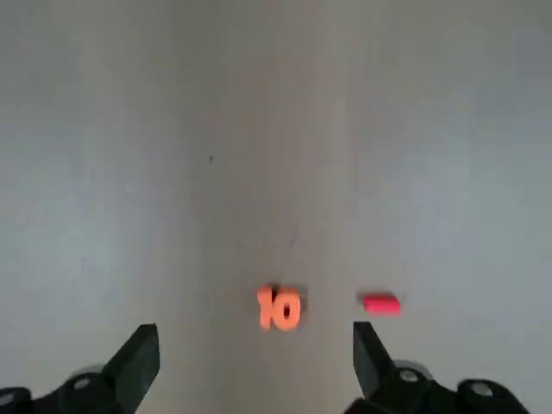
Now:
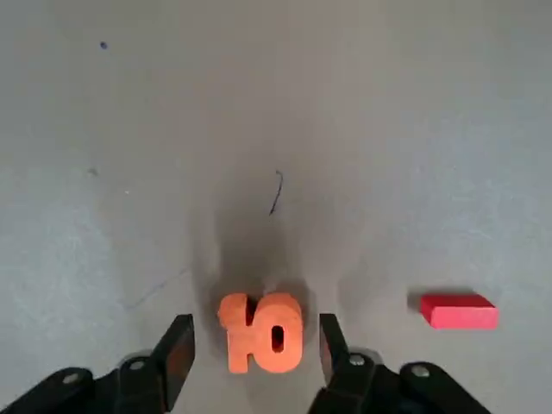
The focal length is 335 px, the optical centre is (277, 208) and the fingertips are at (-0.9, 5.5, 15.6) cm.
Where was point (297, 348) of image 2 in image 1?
[297, 316]
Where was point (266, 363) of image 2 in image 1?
[280, 323]
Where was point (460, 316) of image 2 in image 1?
[382, 307]
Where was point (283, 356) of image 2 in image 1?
[289, 320]
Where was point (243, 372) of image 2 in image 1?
[268, 325]
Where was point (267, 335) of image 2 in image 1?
[282, 309]
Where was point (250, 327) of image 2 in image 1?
[273, 304]
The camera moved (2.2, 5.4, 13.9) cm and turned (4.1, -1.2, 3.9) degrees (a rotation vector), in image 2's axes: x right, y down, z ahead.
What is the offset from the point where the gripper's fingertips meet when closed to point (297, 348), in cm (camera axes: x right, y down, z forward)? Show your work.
Same point in image 1: (297, 316)
Lens distortion: small
Without the rotation = (297, 316) rotated by (-4.1, 1.2, -3.9) degrees = (313, 341)
Shift in x = 313 − 297 = 16 px
Pixels from centre = 313 − 277 = 36 px
Depth = (focal length × move right − pixels from centre × move ahead) ÷ shift = (335 × 2.2 − 36 × 13.9) ÷ 16 = (737 − 500.4) ÷ 16 = 236.6 ÷ 16 = 14.8 cm
Right of the camera = (x − centre x) × depth ÷ focal length = (297 − 277) × 14.8 ÷ 335 = 0.9 cm
Down from the camera = (y − centre y) × depth ÷ focal length = (348 − 208) × 14.8 ÷ 335 = 6.2 cm
From the fingertips = (right, down, depth) − fingertips = (0.9, 6.2, 14.8) − (-0.9, 5.5, 15.6) = (1.8, 0.7, -0.8) cm
If I closed now, would that point be between the fingertips? yes
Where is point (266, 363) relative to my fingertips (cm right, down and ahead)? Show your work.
Same point in image 1: (280, 323)
Lens distortion: small
Without the rotation = (280, 323) rotated by (-4.1, 1.2, -3.9) degrees = (296, 350)
Shift in x = 296 − 266 = 30 px
Pixels from centre = 296 − 277 = 19 px
Depth = (focal length × move right − pixels from centre × move ahead) ÷ shift = (335 × 2.2 − 19 × 13.9) ÷ 30 = (737 − 264.1) ÷ 30 = 472.9 ÷ 30 = 15.8 cm
Right of the camera = (x − centre x) × depth ÷ focal length = (266 − 277) × 15.8 ÷ 335 = -0.5 cm
Down from the camera = (y − centre y) × depth ÷ focal length = (363 − 208) × 15.8 ÷ 335 = 7.3 cm
From the fingertips = (right, down, depth) − fingertips = (-0.5, 7.3, 15.8) − (-0.9, 5.5, 15.6) = (0.4, 1.8, 0.2) cm
If I closed now, would that point be between the fingertips? no
